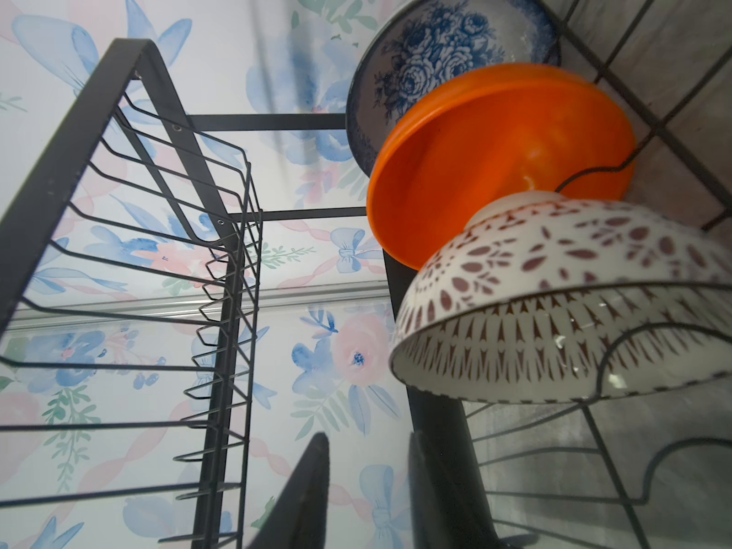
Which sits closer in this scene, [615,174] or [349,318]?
[615,174]

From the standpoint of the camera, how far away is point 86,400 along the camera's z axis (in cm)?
55.9

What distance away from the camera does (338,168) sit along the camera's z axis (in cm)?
42.7

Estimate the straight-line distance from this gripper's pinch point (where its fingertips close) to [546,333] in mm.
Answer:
112

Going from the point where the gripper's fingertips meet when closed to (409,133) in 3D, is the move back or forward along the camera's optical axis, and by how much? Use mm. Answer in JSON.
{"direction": "forward", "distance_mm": 21}

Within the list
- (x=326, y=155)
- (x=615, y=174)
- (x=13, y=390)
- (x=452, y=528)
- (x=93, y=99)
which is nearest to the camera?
(x=452, y=528)

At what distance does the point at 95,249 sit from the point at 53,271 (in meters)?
0.109

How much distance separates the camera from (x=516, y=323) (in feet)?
0.521

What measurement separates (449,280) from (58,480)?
731 mm

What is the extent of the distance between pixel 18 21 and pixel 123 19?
86 millimetres

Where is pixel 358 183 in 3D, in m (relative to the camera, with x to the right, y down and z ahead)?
(-0.012, -0.125, 0.451)

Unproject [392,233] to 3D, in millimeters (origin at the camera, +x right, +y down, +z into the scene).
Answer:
(14, -21, 168)

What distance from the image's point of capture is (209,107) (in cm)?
34.2

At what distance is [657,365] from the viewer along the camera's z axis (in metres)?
0.130

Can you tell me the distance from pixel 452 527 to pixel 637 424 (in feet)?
0.459

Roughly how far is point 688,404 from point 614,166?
0.095m

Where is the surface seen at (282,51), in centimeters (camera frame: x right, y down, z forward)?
(-8.3, -20.6, 30.4)

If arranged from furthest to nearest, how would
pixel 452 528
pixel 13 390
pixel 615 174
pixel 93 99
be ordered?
pixel 13 390 > pixel 93 99 > pixel 615 174 > pixel 452 528

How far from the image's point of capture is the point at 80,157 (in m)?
0.123

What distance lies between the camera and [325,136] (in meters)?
0.385

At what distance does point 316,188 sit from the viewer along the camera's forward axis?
0.452 metres

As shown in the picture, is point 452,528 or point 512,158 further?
point 512,158

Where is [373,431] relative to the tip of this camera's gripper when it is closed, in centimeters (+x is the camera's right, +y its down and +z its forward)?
(1.4, 22.6, 48.4)

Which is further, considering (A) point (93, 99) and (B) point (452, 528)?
(A) point (93, 99)

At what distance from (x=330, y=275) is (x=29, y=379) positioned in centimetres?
57.9

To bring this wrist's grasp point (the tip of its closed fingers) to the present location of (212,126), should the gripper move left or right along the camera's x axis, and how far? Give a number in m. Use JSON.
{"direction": "left", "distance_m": 0.112}

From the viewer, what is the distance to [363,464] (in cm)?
55.0
